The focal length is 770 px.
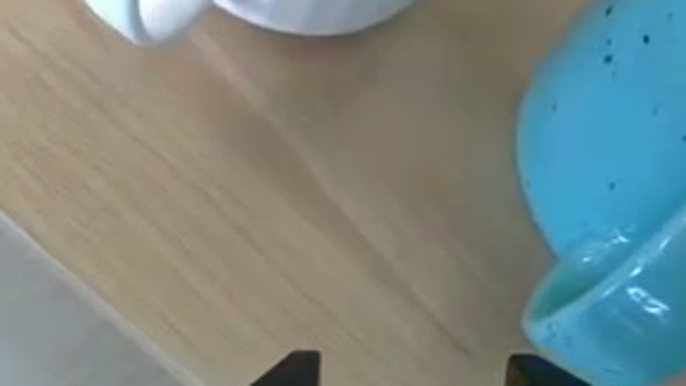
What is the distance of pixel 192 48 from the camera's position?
0.655 ft

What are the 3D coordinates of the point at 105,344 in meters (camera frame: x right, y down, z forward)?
(-0.097, 0.062, 0.308)

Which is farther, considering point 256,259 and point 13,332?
point 13,332

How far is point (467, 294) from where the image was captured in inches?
7.69

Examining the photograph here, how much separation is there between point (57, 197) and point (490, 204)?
110 mm

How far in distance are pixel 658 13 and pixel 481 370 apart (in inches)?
3.61

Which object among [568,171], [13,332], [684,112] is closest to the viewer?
[684,112]

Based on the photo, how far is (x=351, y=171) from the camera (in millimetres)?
200

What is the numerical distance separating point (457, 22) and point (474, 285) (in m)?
0.079

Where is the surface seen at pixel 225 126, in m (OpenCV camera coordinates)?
(-0.029, -0.016, 0.194)

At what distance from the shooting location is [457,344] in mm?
190

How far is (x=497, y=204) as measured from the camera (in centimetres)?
20.8

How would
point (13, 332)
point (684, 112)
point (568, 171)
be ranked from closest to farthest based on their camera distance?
1. point (684, 112)
2. point (568, 171)
3. point (13, 332)

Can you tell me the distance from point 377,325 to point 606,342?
58 millimetres

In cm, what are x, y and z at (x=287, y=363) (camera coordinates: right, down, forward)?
(-0.7, 2.3, 10.0)

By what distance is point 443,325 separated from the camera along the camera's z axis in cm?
19.0

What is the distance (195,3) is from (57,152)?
0.155 ft

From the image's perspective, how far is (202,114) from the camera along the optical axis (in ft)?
0.635

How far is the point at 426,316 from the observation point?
0.623 feet

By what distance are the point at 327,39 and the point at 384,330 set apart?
0.266ft

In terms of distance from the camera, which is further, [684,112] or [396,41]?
[396,41]

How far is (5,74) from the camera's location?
183 mm
